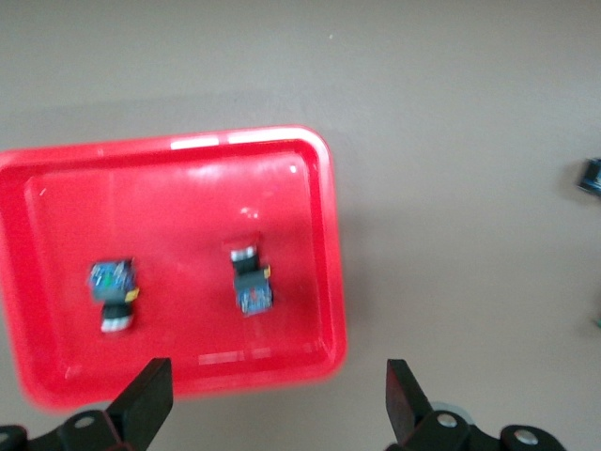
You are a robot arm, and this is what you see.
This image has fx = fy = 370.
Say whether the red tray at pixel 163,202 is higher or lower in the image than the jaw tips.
higher
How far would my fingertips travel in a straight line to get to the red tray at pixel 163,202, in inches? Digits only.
10.5
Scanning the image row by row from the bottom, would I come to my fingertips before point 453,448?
no
